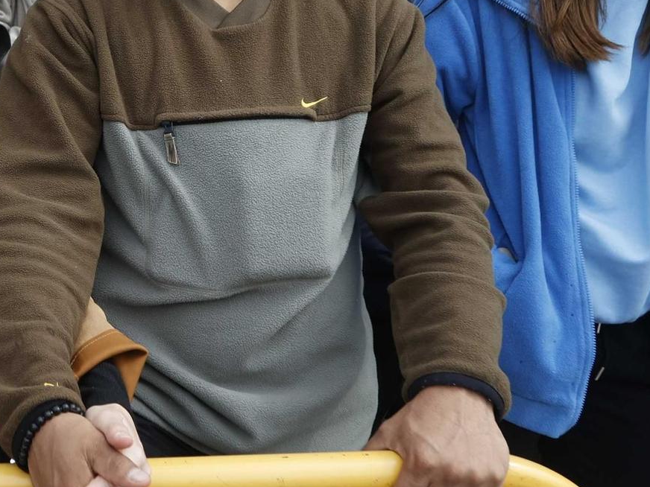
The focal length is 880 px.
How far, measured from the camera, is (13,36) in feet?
8.53

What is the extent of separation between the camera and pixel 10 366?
1.27 m

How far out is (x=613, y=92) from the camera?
1.89 metres

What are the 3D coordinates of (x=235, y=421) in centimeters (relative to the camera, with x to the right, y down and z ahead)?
(-16, 30, 155)

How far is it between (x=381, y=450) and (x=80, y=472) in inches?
18.0

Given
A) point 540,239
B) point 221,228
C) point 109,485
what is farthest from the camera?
point 540,239

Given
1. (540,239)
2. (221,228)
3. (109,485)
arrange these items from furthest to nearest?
(540,239) → (221,228) → (109,485)

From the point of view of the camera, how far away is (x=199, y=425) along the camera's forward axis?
1546mm

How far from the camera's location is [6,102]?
141 cm

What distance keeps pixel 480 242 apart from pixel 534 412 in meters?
0.53

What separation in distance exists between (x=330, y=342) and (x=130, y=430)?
18.3 inches

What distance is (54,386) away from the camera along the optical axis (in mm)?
1243

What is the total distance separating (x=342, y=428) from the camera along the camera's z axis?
5.49 ft

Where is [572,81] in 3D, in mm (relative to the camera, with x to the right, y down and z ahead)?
(490, -331, 1872)

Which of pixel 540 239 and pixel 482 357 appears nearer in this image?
pixel 482 357

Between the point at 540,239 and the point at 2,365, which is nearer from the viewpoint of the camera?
the point at 2,365

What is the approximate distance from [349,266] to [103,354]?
1.65ft

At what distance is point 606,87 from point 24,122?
1162 mm

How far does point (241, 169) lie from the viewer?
1.43 metres

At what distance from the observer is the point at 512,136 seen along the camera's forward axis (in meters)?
1.89

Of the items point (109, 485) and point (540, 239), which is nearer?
point (109, 485)

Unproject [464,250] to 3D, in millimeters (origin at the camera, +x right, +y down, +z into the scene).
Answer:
(222, 8, 1534)

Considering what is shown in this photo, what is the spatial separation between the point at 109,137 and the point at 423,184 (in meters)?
0.55
